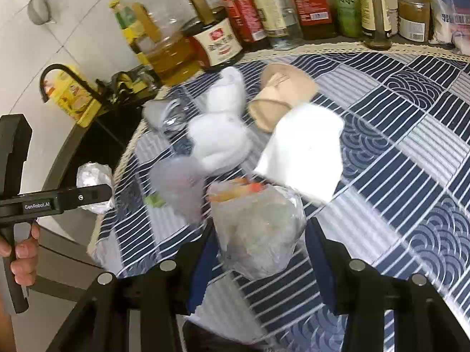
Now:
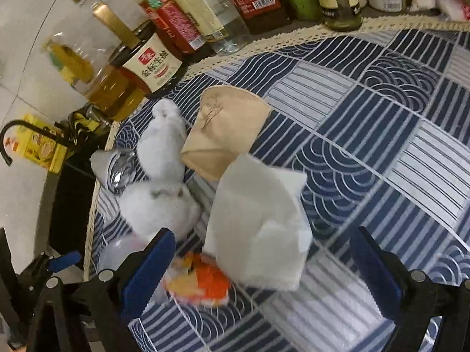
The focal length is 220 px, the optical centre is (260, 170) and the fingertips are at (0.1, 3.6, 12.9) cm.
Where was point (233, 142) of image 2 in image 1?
[292, 101]
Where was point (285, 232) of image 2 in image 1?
[329, 157]
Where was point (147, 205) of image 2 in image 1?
[220, 126]
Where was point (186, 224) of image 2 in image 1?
[240, 155]
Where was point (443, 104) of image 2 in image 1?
[443, 107]
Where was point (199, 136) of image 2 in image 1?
[272, 90]
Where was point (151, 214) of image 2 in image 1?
[220, 134]
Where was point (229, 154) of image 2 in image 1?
[288, 108]
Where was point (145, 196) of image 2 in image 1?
[220, 118]
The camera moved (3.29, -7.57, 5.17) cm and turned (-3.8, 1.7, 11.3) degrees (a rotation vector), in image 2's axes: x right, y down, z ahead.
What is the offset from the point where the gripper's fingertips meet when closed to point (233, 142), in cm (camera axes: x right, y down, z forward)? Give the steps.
In image 1: (292, 101)
Lens distortion: small
Corrected for the turn = (292, 101) rotated by (3.8, -1.7, -11.3) degrees = (270, 80)
Disparity in y = 80 - 142 = -62 px
Pixels from centre = 80 - 170 = -90 px
Depth = (focal length * move down - pixels from centre * move ahead) / disparity = (220 * (-7.57) - (-90) * 5.17) / (-62) = (-1665.4 - (-465.3)) / (-62) = -1200.1 / (-62) = 19.4 cm
Right of the camera = (x - centre x) * depth / focal length = (233 - 260) * 19.4 / 220 = -2.4 cm
Down from the camera = (y - centre y) * depth / focal length = (142 - 170) * 19.4 / 220 = -2.5 cm
Offset = (right, down, depth) - fingertips = (-2.4, -2.5, 19.4) - (0.1, 3.6, 12.9) = (-2.5, -6.1, 6.5) cm
If I closed now, would that point be between the fingertips? no
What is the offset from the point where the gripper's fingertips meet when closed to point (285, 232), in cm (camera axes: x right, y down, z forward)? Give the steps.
In image 1: (329, 157)
Lens distortion: small
Corrected for the turn = (329, 157) rotated by (3.8, -1.7, -11.3) degrees = (317, 130)
Disparity in y = 130 - 232 = -102 px
Pixels from centre = 130 - 170 = -40 px
Depth = (focal length * move down - pixels from centre * move ahead) / disparity = (220 * (-7.57) - (-40) * 5.17) / (-102) = (-1665.4 - (-206.8)) / (-102) = -1458.6 / (-102) = 14.3 cm
Right of the camera ≈ 1.7 cm
Down from the camera ≈ 4.2 cm
Offset = (right, down, depth) - fingertips = (1.7, 4.2, 14.3) - (0.1, 3.6, 12.9) = (1.6, 0.6, 1.4) cm
If I closed now, would that point be between the fingertips? maybe
